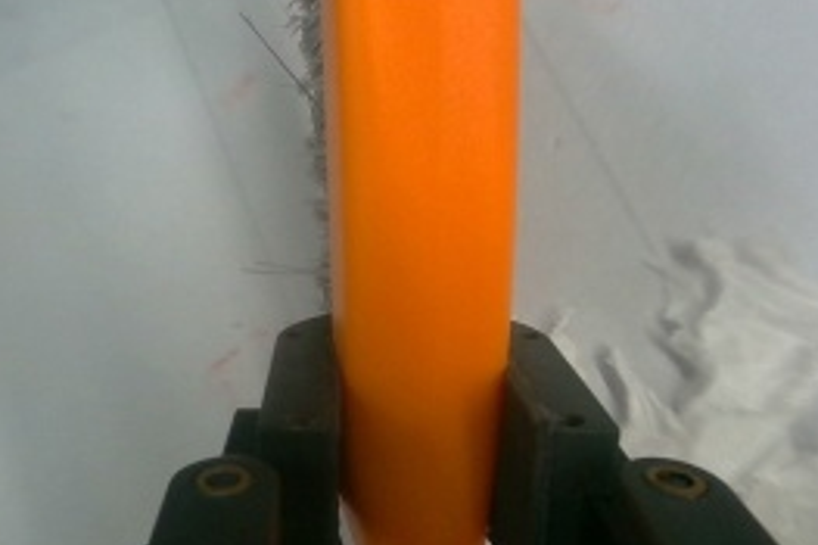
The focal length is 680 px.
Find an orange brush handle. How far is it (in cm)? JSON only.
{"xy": [418, 17], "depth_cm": 7.6}
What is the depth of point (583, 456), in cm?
7.5
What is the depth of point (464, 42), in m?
0.077
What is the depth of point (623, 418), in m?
0.161
